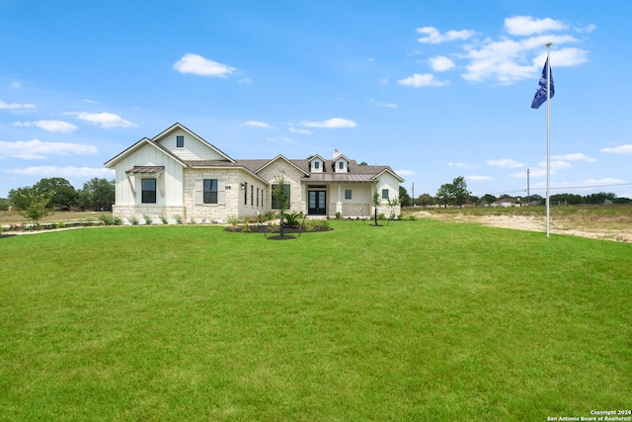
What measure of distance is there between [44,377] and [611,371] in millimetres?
7162

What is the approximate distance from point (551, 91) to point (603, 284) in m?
11.4

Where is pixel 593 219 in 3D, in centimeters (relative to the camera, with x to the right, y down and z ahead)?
(2485, 79, 3167)

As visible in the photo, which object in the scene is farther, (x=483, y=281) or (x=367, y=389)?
(x=483, y=281)

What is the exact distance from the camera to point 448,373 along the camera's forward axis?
438 cm

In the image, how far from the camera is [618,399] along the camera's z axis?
3.94m

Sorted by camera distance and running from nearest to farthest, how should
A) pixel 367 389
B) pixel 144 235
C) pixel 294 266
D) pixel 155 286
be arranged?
pixel 367 389 < pixel 155 286 < pixel 294 266 < pixel 144 235

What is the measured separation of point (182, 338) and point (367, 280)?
4582 mm

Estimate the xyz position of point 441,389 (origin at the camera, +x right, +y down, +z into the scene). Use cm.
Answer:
(143, 203, 403)

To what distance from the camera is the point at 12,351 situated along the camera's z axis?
16.8ft

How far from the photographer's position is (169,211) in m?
24.4

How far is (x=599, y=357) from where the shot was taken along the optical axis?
493cm

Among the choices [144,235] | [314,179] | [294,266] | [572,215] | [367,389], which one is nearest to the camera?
[367,389]

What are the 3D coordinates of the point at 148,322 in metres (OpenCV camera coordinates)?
(-2.85, 1.90, 6.03)

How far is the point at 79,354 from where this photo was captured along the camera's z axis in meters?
4.99

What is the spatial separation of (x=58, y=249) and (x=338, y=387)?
13.2 m

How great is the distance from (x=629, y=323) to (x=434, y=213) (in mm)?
45290

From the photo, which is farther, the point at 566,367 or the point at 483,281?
the point at 483,281

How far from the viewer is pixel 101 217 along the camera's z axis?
80.7 feet

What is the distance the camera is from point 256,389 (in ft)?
13.1

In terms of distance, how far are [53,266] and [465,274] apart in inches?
459

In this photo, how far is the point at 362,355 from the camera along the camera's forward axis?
480 cm
